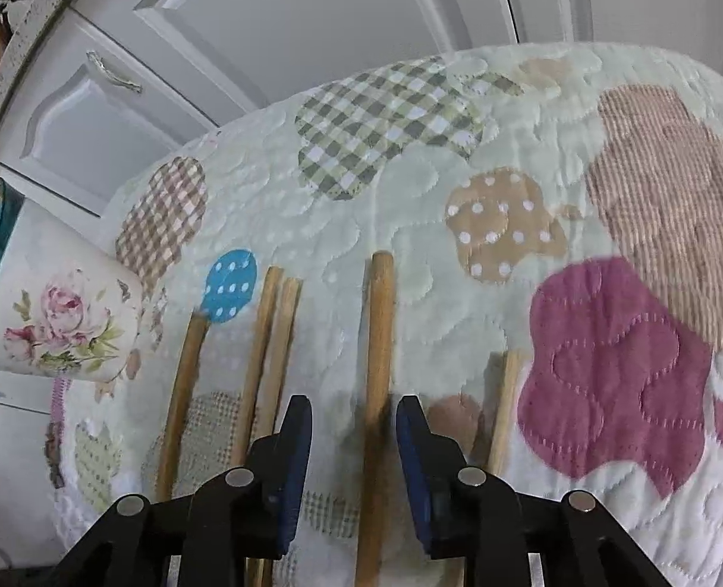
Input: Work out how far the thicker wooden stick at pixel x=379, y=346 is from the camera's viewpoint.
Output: The thicker wooden stick at pixel x=379, y=346 sits about 0.135m away.
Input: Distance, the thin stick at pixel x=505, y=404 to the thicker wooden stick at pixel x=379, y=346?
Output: Around 0.051m.
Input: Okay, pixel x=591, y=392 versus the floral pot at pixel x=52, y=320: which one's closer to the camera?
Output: The closer one is pixel x=591, y=392.
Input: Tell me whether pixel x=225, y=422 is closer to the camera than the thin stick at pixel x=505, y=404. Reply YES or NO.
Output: NO.
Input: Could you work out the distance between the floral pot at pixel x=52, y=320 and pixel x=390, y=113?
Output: They're about 0.222m apart.
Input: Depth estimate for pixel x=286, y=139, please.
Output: Its depth is about 0.206m.
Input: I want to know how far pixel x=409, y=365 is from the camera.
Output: Roughly 0.130m from the viewpoint.
